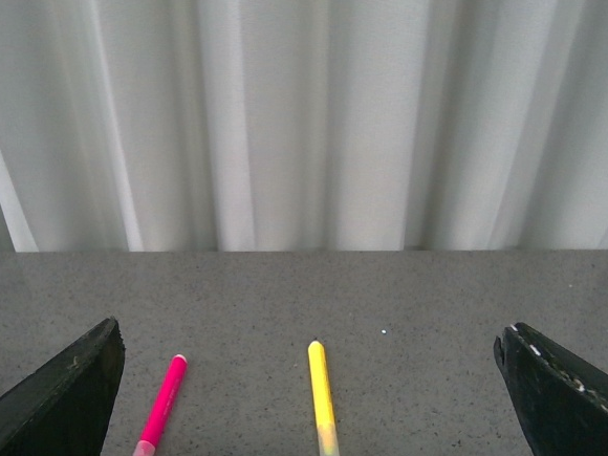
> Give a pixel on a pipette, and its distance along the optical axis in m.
I can't find the pipette in this picture.
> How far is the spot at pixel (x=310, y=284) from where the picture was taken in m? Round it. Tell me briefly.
That's 0.47 metres.
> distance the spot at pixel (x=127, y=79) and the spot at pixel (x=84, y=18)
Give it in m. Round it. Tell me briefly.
That's roughly 0.10 metres.
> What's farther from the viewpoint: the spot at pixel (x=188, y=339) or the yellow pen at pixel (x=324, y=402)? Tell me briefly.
Farther: the spot at pixel (x=188, y=339)
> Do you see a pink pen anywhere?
Yes
